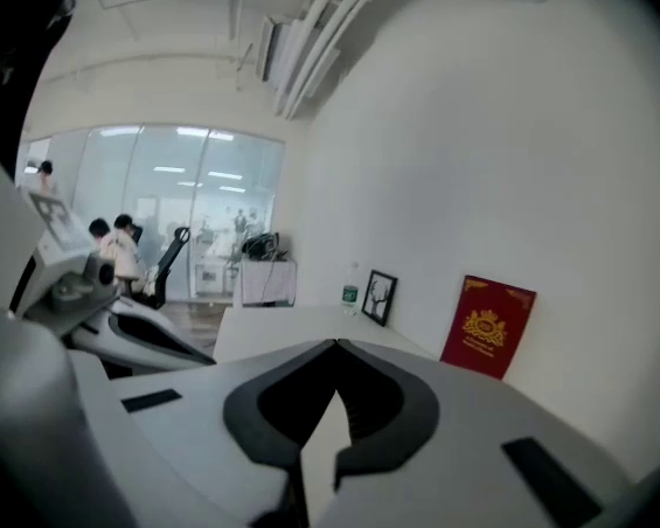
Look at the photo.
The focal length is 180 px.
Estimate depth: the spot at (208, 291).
231.4 cm
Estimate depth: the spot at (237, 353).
40.3 cm
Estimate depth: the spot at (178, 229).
148.1 cm
